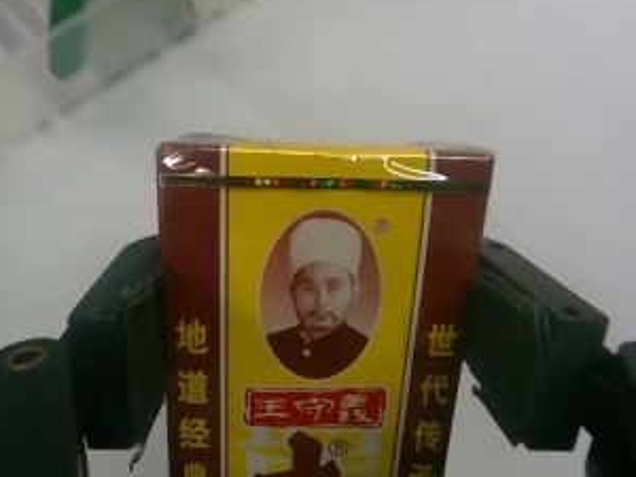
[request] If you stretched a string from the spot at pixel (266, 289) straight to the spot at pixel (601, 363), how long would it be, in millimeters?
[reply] 52 mm
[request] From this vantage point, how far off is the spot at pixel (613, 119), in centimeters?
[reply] 25.5 cm
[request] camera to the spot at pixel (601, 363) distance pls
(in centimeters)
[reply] 7.2 cm
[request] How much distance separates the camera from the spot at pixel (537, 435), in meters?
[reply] 0.074 m
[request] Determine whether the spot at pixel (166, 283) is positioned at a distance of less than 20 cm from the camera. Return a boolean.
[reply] true
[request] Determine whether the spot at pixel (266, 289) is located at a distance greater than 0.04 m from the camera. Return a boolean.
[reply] true
